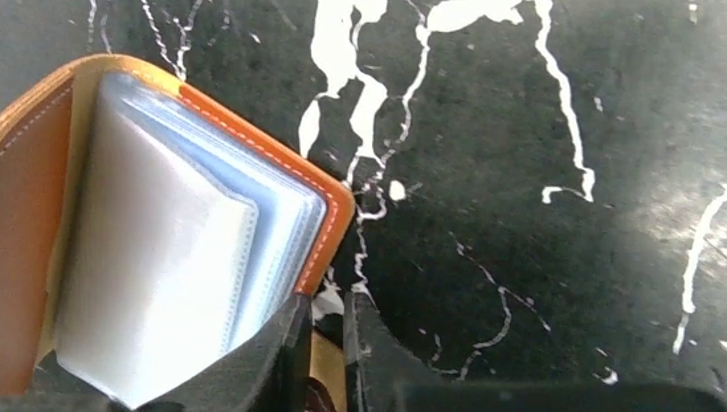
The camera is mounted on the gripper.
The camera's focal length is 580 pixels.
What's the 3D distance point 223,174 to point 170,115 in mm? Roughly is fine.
That's roughly 21 millimeters.
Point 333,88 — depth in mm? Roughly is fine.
The depth is 139 millimeters.
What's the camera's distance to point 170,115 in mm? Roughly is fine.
The depth is 144 millimeters.
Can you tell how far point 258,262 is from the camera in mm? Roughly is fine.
Maybe 143 millimeters.
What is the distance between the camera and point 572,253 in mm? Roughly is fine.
Estimated at 128 millimeters.
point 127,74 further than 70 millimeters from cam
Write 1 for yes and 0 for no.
1
